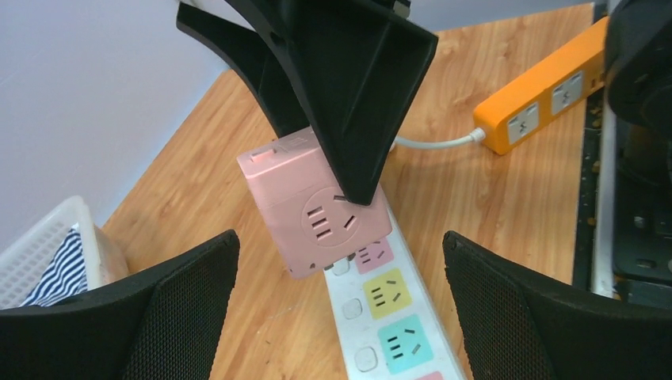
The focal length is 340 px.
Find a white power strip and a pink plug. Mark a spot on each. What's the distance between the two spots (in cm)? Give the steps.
White power strip: pixel (395, 347), depth ≈ 24.9 cm
Pink plug: pixel (320, 226), depth ≈ 16.4 cm
Difference across the image ≈ 10.9 cm
Depth difference = 24.9 − 16.4 = 8.5 cm
Straight-line distance = √(difference across the image² + depth difference²) = √(10.9² + 8.5²) = 13.8 cm
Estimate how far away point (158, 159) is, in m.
0.67
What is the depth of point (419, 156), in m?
0.39
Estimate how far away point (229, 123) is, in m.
0.63
